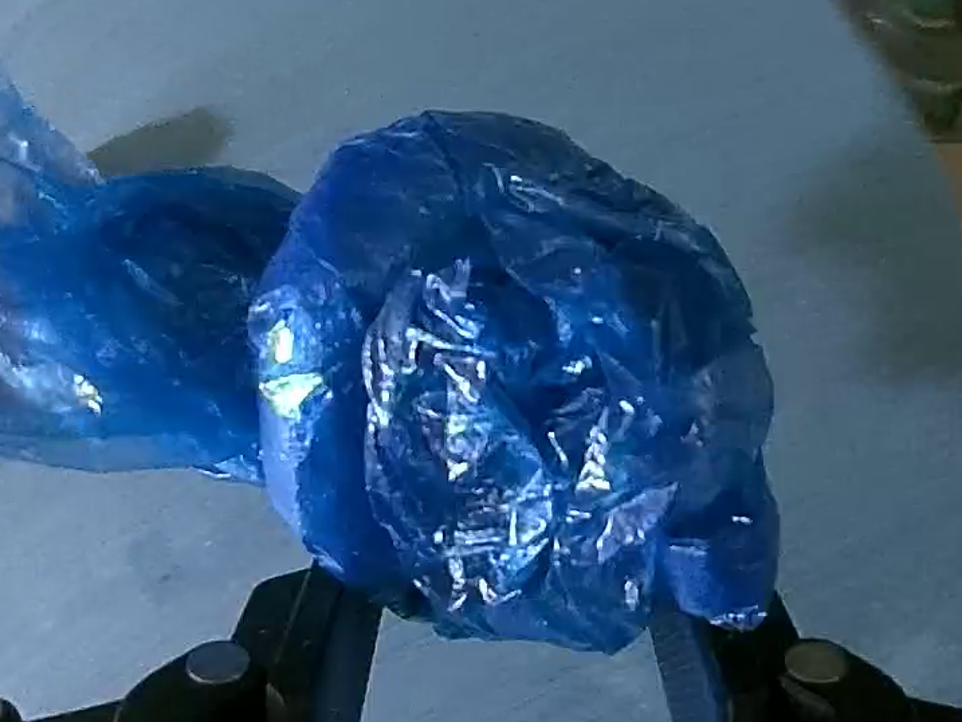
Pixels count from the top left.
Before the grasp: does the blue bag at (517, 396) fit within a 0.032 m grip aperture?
no
